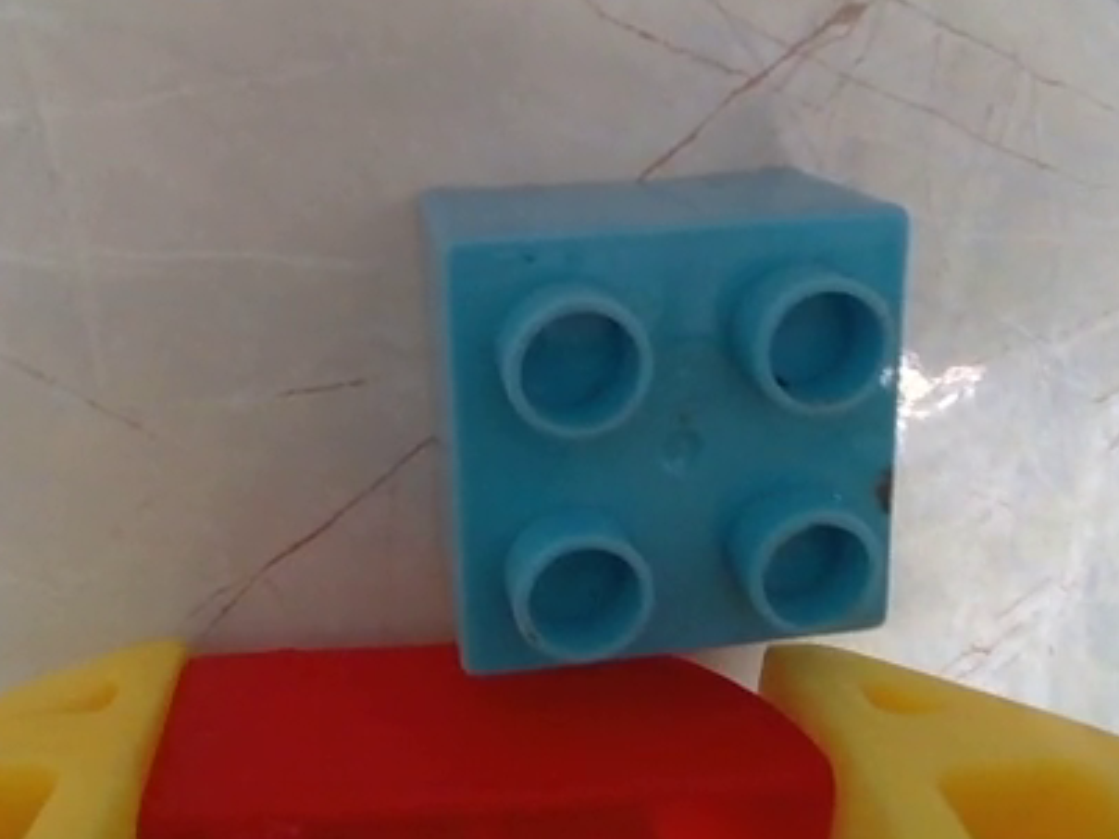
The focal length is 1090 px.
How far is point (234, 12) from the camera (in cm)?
8.2
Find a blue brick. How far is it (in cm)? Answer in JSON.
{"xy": [667, 354], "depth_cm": 7.2}
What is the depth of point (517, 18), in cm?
8.5
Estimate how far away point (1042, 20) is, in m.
0.090
